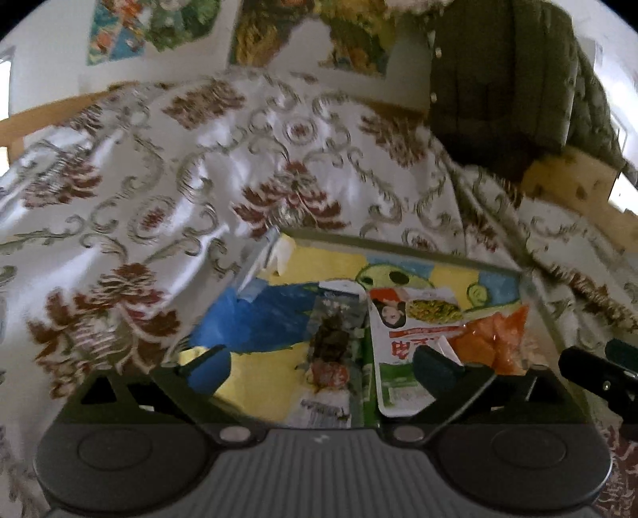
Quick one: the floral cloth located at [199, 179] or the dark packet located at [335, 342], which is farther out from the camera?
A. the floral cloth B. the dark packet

A

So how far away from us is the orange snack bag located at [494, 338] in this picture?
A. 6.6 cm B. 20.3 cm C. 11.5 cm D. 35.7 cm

B

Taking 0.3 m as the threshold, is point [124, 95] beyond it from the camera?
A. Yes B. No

A

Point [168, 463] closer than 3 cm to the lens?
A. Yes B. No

B

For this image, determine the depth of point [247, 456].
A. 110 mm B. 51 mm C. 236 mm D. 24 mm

B

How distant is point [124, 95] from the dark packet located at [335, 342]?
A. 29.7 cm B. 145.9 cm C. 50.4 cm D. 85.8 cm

D

